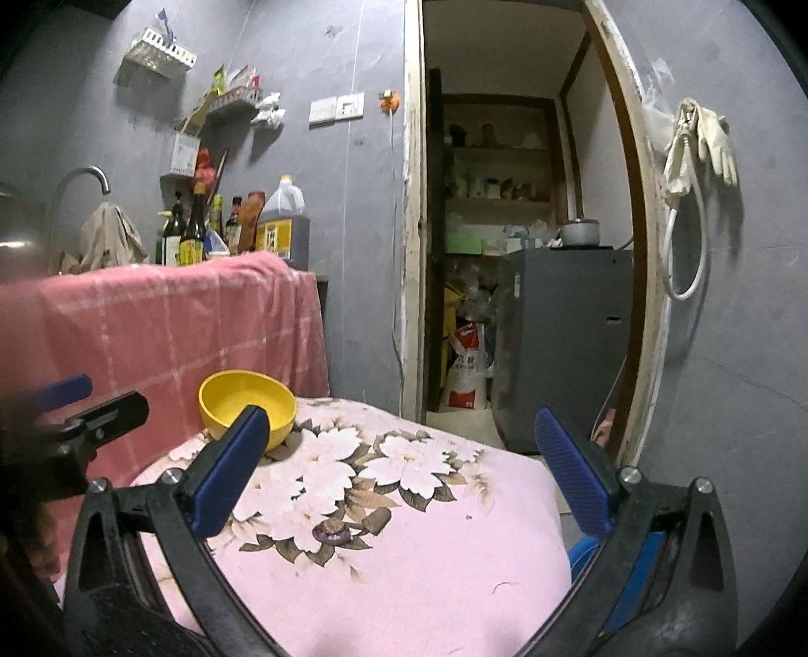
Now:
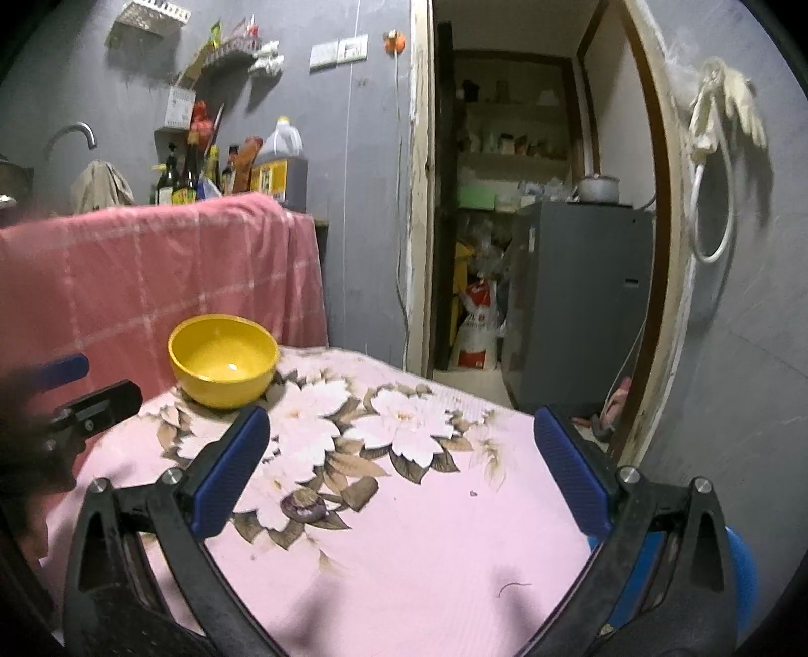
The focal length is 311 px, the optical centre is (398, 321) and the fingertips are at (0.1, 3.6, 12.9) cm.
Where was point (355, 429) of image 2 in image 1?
[368, 469]
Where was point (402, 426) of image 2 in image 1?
[407, 466]
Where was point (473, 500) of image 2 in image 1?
[468, 522]
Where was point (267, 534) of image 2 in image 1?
[305, 555]
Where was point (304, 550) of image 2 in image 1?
[337, 566]
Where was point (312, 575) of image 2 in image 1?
[346, 585]
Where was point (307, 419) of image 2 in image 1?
[326, 462]
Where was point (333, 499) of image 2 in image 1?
[354, 526]
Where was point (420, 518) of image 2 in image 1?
[426, 537]
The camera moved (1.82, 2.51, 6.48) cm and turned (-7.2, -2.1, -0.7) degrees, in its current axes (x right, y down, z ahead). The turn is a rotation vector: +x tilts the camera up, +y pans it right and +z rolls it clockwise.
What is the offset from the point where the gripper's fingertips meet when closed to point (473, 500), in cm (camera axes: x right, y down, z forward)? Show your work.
In image 1: (468, 522)
Lens distortion: too large to triangulate
Estimated depth ~ 21.9 cm
Right of the camera ~ 6.2 cm
Down from the camera ~ 14.7 cm
Offset = (right, down, depth) - fingertips = (6.2, 14.7, 21.9) - (0.1, 3.6, 12.9) = (6.1, 11.1, 9.0) cm
Is that point where the fingertips would close? no
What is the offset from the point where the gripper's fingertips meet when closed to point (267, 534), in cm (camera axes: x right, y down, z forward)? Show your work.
In image 1: (305, 555)
Lens distortion: too large to triangulate
Estimated depth ~ 17.3 cm
Right of the camera ~ -9.6 cm
Down from the camera ~ 15.6 cm
Offset = (right, down, depth) - fingertips = (-9.6, 15.6, 17.3) - (0.1, 3.6, 12.9) = (-9.7, 12.0, 4.4) cm
Is that point where the fingertips would close? no
